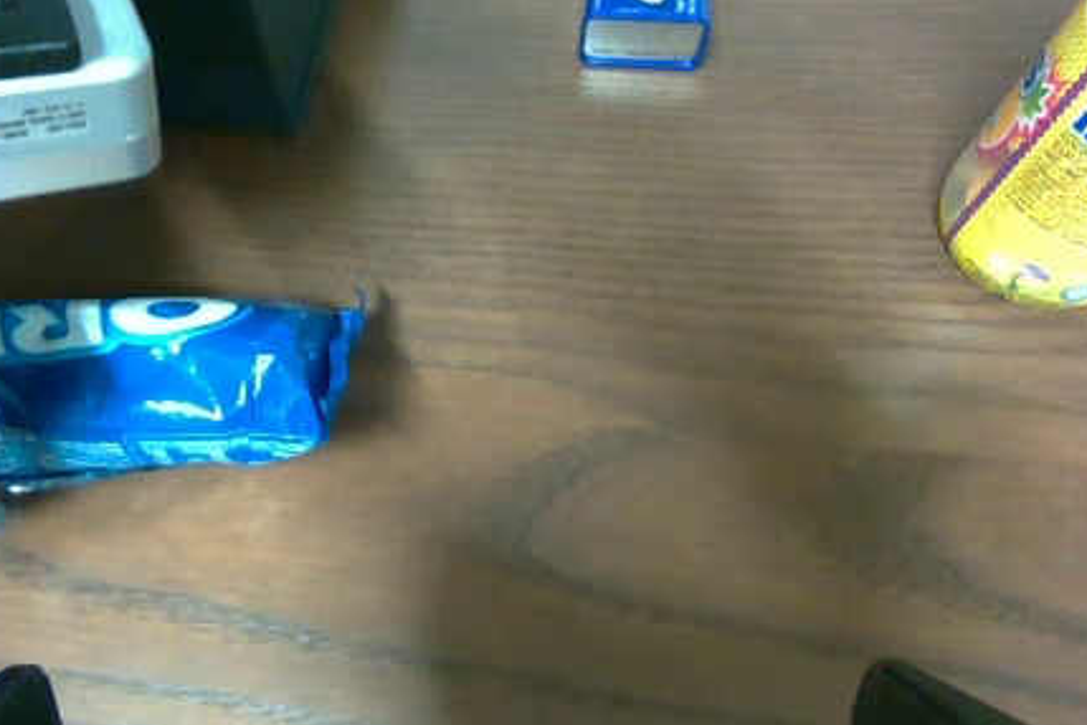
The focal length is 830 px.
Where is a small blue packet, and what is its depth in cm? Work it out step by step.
Pixel: (644, 29)
Edge pixels: (584, 22), (708, 22)
Apparent size = 708 − 584 = 124 px
Real size ≈ 3.7 cm
Distance from the camera = focal length × real size ÷ apparent size = 830 × 3.7 ÷ 124 = 24.8 cm
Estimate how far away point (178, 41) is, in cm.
22.8
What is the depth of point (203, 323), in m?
0.186
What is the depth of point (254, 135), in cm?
26.3
